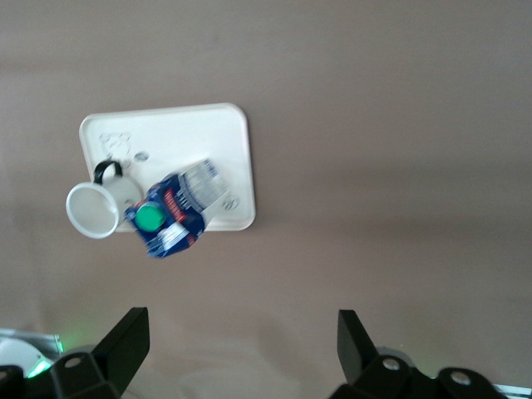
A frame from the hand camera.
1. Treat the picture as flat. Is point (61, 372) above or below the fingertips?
below
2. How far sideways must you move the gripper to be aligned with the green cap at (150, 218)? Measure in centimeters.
left 13.3
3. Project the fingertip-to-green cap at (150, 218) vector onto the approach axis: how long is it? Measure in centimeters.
24.0
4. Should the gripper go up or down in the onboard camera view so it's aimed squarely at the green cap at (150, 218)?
up
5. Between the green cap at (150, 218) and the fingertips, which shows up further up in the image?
the green cap at (150, 218)
